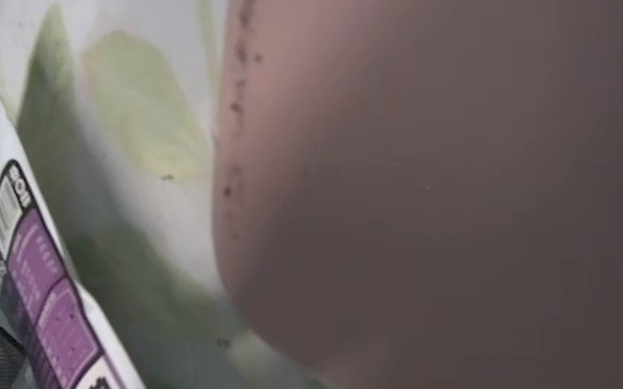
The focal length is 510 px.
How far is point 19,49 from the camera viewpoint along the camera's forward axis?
14.1cm

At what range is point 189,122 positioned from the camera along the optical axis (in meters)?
0.107

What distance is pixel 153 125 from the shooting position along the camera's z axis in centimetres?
11.3

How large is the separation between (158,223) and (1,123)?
0.206ft

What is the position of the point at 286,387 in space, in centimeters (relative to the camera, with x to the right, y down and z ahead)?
(-0.5, 3.6, 10.0)

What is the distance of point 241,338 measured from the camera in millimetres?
105

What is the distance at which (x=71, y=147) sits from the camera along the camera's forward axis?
0.432 feet

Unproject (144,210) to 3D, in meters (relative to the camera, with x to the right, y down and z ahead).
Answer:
(-0.041, 0.004, 0.118)

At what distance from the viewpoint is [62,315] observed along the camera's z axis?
0.367ft

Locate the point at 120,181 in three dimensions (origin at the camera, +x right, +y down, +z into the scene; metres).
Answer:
(-0.048, -0.003, 0.122)

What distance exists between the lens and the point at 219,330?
10.9 cm

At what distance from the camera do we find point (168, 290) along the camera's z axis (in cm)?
11.6

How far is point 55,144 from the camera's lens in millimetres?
136
